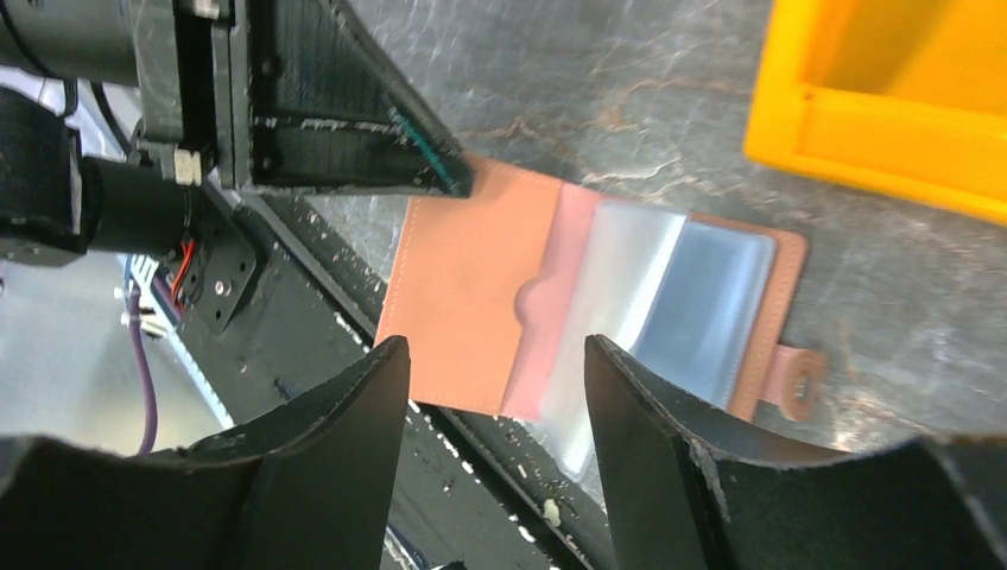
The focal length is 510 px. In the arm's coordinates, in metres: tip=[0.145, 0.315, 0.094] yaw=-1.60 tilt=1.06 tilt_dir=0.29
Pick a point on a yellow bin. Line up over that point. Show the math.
Yellow bin: pixel (879, 106)
Spot straight below the gripper: (595, 341)
Error right in the image: about 0.100 m
Error up in the image: about 0.065 m
Image right, in the arm's axes = (cos(yaw), sin(yaw)) = (cos(-1.60), sin(-1.60)) = (-0.029, -1.000)
Image up, in the arm's axes = (-sin(yaw), cos(yaw)) = (1.000, -0.029)
Move = error right * image right + error up * image up = 0.100 * (-0.029, -1.000) + 0.065 * (1.000, -0.029) = (0.062, -0.102) m
Target = tip + move = (0.145, 0.315) + (0.062, -0.102) = (0.207, 0.213) m
Distance to move = sqrt(0.062^2 + (-0.102)^2) = 0.119 m
Already lined up (within 0.02 m)? 0.119 >= 0.02, so no
